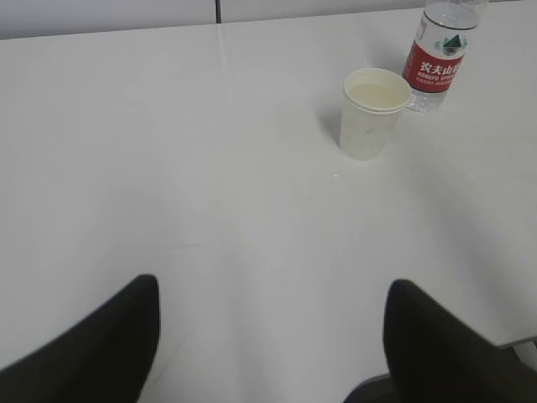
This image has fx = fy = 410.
Input: Teleop here, how wide is the cup at <371, 114> so I can set the jaws?
Output: about 0.061 m
Input: Tell me how long the cup at <371, 114> is, end to end.
Output: about 0.102 m
Input: Estimate the camera's range to the cup at <371, 114>.
Output: about 0.421 m
